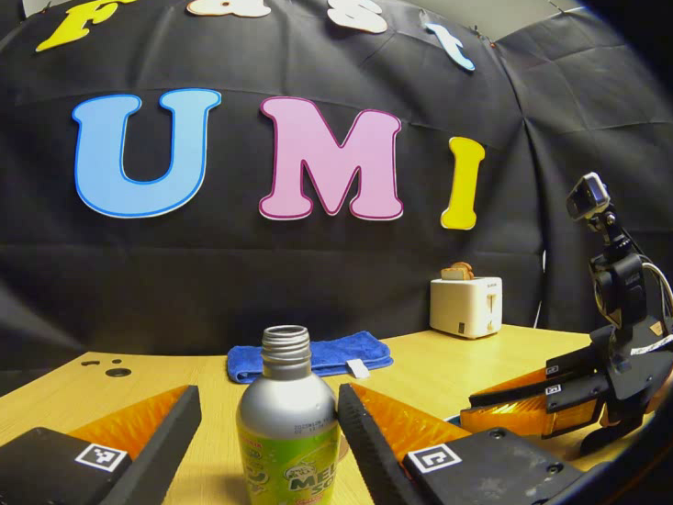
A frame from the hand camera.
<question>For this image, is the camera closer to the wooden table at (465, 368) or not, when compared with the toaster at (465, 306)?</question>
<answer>Yes</answer>
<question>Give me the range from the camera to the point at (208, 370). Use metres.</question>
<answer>Looks like 0.469 metres.</answer>
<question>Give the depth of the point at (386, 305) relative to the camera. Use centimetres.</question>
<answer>The camera is 76.5 centimetres from the point at (386, 305).</answer>
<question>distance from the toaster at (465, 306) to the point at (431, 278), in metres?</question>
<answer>Somewhere around 0.144 metres.</answer>
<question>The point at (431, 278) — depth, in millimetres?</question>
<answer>The camera is 845 millimetres from the point at (431, 278).</answer>
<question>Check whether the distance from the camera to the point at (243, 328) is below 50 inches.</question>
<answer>Yes</answer>
